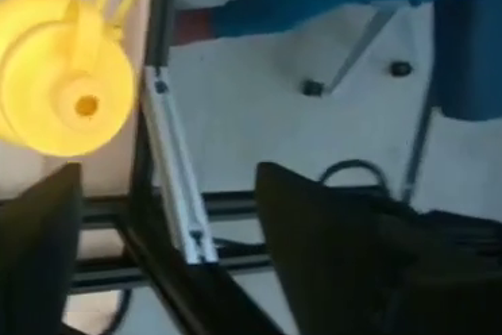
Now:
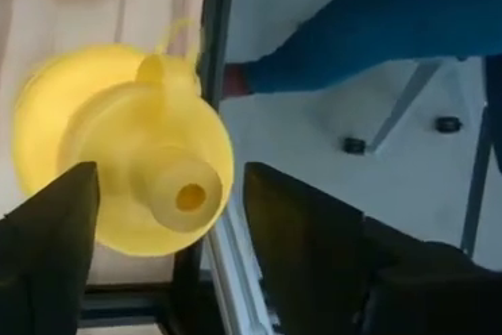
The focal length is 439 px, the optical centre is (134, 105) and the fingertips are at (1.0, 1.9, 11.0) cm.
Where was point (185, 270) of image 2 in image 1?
[140, 185]
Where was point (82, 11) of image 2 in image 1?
out of view
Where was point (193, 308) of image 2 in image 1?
[146, 215]
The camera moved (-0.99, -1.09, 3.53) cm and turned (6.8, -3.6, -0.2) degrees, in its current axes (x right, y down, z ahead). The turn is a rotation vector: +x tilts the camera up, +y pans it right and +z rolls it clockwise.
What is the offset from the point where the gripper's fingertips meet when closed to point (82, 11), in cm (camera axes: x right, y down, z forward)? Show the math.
Match in image 1: out of view, so can't triangulate
Depth by eye: about 28.2 cm
Right of the camera = (x - centre x) * depth / focal length = (82 - 134) * 28.2 / 439 = -3.3 cm
Down from the camera = (y - centre y) * depth / focal length = (11 - 105) * 28.2 / 439 = -6.0 cm
Offset = (right, down, depth) - fingertips = (-3.3, -6.0, 28.2) - (1.0, 1.9, 11.0) = (-4.3, -7.9, 17.2) cm
Would the fingertips close on that exact spot? no
